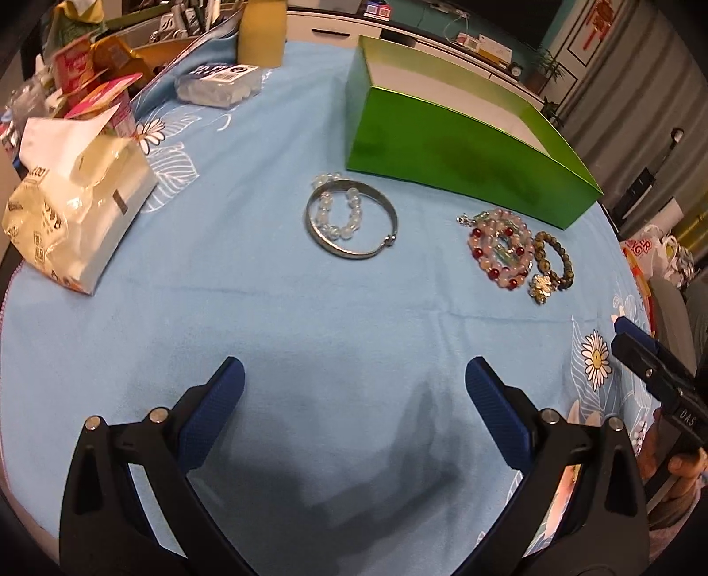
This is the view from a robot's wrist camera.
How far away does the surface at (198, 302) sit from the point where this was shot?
Approximately 12.6 centimeters
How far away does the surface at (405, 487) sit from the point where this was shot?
Approximately 10.6 centimeters
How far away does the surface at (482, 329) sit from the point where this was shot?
Approximately 16.0 centimeters
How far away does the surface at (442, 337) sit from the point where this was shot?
Approximately 15.1 centimeters
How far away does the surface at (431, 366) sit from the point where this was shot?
Approximately 14.1 centimeters
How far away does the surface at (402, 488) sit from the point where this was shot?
Approximately 10.6 centimeters
